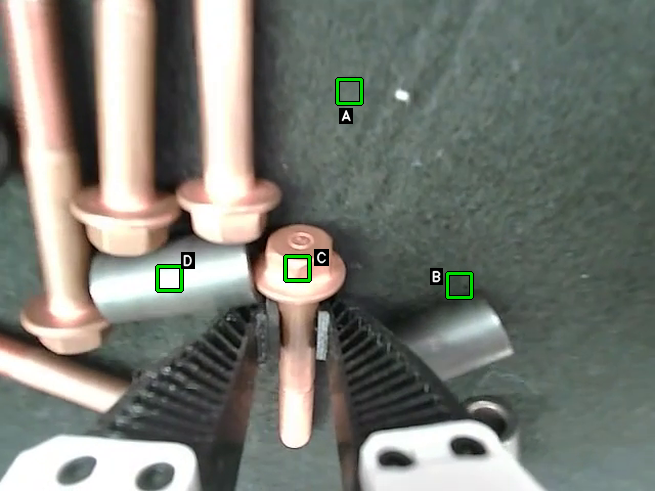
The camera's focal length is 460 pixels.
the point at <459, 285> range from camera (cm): 13.4
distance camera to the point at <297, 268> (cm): 11.1
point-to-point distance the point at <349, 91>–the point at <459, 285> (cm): 6.4
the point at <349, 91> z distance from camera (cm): 10.5
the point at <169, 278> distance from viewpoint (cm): 12.0
